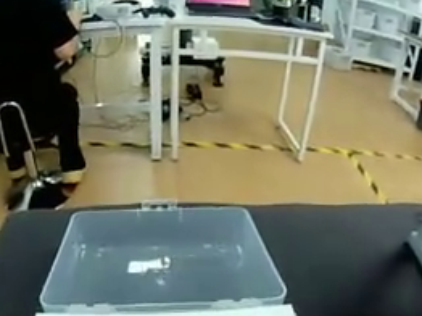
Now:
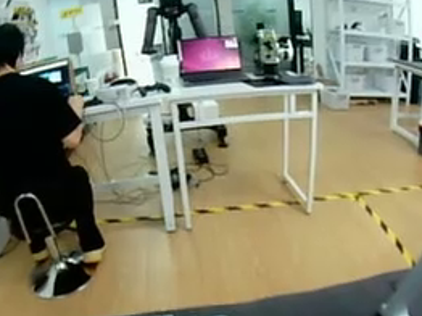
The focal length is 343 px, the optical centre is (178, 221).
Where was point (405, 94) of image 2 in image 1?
[409, 69]
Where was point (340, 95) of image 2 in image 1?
[344, 57]
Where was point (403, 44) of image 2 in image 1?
[415, 21]
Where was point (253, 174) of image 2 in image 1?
[246, 116]
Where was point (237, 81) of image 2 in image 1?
[245, 17]
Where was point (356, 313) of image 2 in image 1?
[381, 238]
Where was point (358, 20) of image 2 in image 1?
out of view
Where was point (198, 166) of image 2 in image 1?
[191, 101]
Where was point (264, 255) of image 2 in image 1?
[250, 195]
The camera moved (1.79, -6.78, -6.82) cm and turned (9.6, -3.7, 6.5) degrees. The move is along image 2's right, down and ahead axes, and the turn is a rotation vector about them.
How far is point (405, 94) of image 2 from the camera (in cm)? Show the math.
Same point in image 1: (409, 69)
Lens distortion: too large to triangulate
Estimated depth ≈ 382.7 cm
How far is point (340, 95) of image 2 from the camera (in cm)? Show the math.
Same point in image 1: (344, 57)
Lens distortion: too large to triangulate
Estimated depth ≈ 361.8 cm
